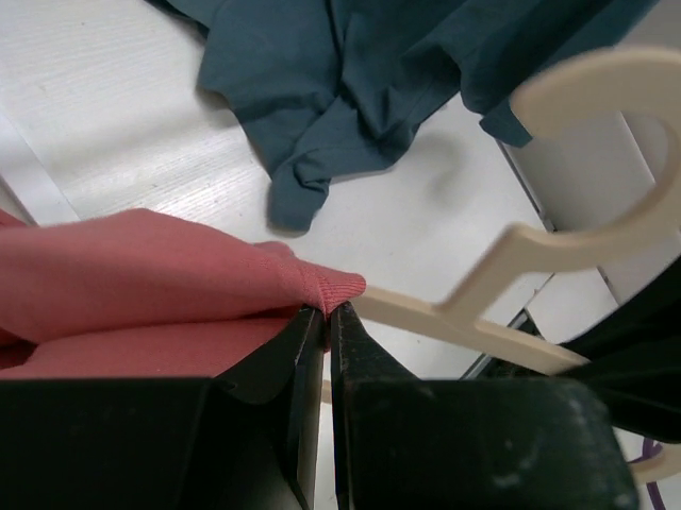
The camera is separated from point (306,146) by 18 inches.
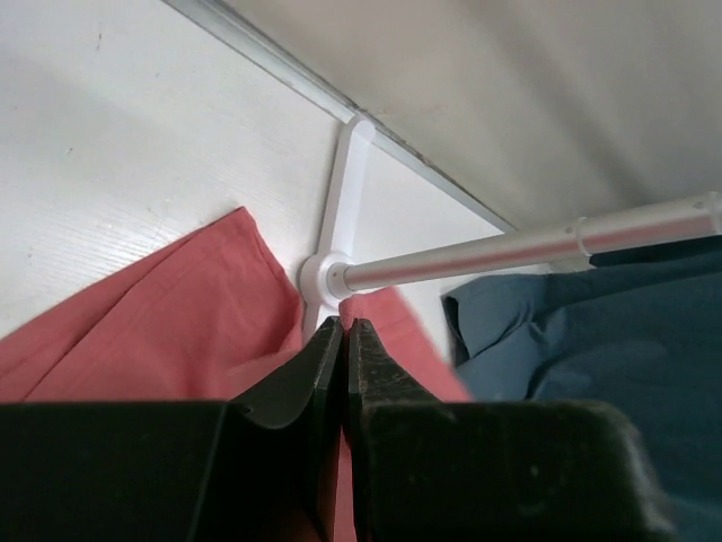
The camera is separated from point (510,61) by 17 inches.
